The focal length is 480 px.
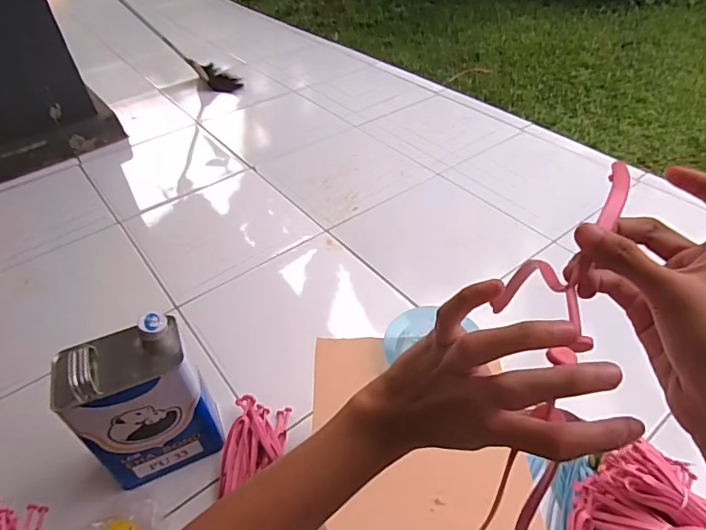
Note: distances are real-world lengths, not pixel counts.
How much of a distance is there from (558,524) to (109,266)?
1087 millimetres

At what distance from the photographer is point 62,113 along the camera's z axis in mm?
1424

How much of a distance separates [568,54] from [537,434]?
8.481ft

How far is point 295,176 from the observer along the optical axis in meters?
1.341

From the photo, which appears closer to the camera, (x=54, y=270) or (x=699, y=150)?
(x=54, y=270)

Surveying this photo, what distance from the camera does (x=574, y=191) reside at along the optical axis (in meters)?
1.269

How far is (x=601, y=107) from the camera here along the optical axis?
198.7cm

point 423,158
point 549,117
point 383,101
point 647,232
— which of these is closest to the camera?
point 647,232

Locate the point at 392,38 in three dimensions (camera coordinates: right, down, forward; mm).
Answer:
(219, -1239, 2572)

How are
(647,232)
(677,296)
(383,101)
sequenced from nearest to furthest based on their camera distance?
(677,296)
(647,232)
(383,101)

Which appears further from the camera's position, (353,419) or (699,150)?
(699,150)

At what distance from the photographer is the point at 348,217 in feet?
4.052

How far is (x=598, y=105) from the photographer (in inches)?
78.58

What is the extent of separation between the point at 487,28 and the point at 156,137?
190.4 centimetres

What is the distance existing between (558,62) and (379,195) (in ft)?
5.195

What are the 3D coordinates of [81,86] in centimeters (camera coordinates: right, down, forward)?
(-81.0, -53.5, 144.2)

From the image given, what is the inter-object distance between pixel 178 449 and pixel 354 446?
57.0 centimetres

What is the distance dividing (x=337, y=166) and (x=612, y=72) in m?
1.652

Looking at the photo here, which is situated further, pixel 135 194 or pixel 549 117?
pixel 549 117

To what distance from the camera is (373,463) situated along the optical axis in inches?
11.40

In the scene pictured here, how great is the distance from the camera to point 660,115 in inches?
75.45

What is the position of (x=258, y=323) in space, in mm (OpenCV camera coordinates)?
(-215, 134, 1115)

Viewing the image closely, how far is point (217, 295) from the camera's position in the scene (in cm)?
107.0
